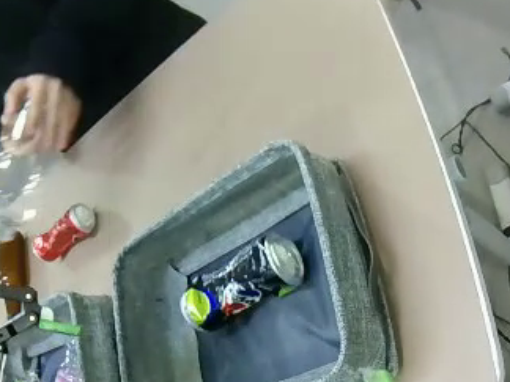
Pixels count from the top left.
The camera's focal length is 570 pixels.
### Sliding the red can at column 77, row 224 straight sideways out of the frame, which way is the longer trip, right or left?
right

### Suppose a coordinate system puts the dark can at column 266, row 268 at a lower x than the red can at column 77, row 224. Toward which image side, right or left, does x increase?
left

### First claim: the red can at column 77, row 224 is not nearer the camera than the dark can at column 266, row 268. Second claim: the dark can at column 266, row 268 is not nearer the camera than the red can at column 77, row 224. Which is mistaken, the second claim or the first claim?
the second claim

